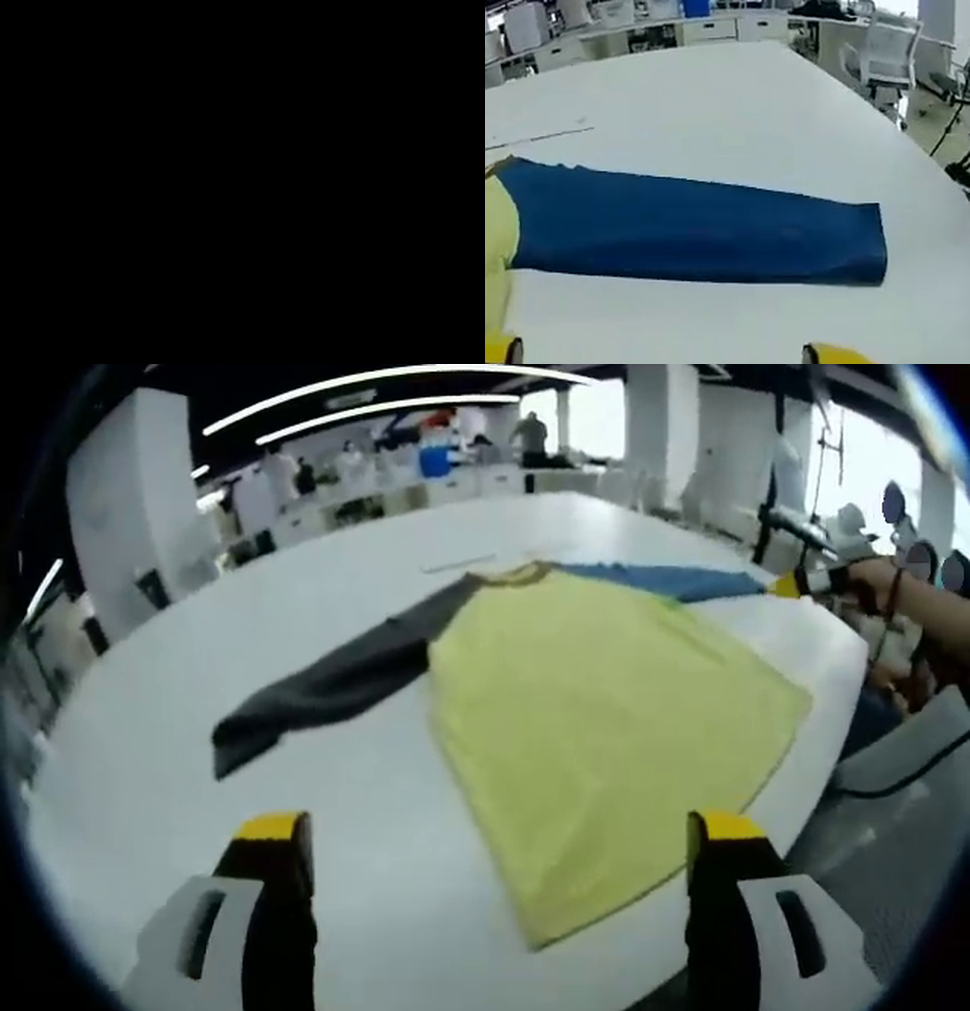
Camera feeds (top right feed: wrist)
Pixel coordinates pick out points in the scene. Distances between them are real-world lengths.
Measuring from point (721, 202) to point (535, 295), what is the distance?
0.576 feet

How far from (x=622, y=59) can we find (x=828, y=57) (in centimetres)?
296.1

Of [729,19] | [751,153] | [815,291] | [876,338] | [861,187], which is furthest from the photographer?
[729,19]

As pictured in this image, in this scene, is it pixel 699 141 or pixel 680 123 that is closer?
pixel 699 141

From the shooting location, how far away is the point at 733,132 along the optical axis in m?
0.393

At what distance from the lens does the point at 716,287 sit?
20.1 cm

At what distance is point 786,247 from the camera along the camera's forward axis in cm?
22.8

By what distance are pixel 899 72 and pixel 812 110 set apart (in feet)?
6.686

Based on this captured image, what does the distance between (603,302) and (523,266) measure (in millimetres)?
88

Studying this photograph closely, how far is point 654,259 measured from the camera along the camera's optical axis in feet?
0.719

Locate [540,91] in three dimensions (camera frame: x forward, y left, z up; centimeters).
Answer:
(67.7, 47.9, 25.6)

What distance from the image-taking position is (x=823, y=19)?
2.184 metres

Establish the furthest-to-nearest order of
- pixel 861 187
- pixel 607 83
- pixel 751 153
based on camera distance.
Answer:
1. pixel 607 83
2. pixel 751 153
3. pixel 861 187

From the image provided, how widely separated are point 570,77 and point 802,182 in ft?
2.443

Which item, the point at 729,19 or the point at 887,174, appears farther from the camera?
the point at 729,19

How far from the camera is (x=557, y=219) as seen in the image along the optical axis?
25.1 centimetres

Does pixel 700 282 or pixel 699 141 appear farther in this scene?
pixel 699 141

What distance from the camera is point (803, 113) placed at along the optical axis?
0.441 m

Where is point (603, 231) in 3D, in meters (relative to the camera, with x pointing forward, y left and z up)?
(0.240, 0.103, -0.042)

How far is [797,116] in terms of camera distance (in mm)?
433

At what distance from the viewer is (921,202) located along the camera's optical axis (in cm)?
27.2

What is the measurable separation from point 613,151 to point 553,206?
0.120 m

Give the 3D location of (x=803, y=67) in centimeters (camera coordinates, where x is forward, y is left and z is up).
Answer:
(67.2, -18.8, 26.6)
